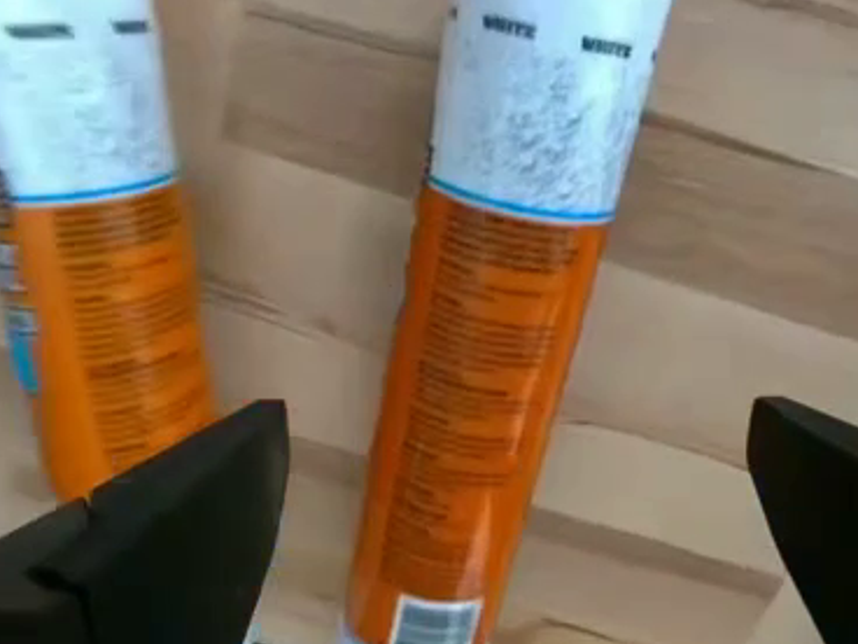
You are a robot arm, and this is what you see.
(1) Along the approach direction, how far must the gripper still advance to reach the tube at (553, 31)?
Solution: 6.0 cm from the fingertips.
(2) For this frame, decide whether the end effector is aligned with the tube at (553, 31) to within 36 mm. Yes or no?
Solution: No.
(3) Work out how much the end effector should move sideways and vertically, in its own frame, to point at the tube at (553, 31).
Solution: Move the gripper 0.7 cm to the right and 5.2 cm up.
